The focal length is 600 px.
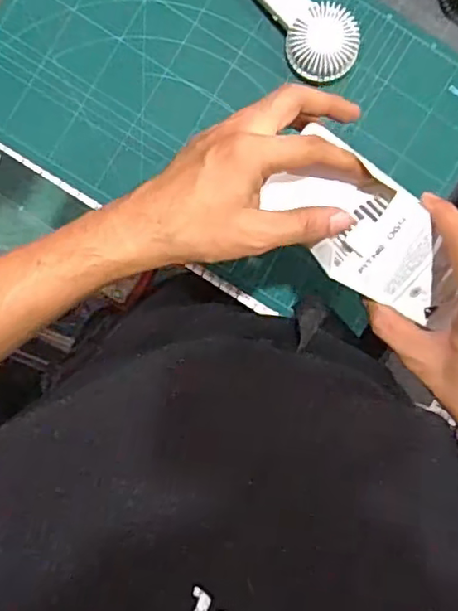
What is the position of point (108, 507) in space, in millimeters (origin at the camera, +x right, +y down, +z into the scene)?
(-58, 97, 305)

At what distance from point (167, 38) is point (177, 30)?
0.039 feet

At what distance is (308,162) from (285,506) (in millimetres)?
196

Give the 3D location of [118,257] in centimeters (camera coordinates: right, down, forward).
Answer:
(-6.3, -2.8, 34.5)

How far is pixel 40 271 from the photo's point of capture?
13.43 inches

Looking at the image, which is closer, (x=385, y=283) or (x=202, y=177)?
(x=202, y=177)

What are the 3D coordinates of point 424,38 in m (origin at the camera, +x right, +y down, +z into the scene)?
(0.184, -0.252, 0.536)

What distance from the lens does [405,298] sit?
0.415 metres

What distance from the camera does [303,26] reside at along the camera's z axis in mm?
508

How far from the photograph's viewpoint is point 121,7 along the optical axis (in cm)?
54.5

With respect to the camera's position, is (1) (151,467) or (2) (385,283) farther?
(2) (385,283)

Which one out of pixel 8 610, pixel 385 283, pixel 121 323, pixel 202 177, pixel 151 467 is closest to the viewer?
pixel 8 610

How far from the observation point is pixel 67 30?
0.549 metres

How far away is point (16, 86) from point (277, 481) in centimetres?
43.1

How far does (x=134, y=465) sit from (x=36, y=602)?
0.228 feet

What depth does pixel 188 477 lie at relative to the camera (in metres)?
0.322

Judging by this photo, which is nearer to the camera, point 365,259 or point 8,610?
point 8,610

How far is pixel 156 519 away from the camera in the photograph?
313 millimetres

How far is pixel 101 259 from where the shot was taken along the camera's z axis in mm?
344

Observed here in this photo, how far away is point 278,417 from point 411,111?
34.6cm

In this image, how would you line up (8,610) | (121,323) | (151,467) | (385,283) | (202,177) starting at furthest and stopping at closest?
(121,323)
(385,283)
(202,177)
(151,467)
(8,610)

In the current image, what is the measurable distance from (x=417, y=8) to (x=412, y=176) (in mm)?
159

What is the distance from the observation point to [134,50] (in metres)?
0.547
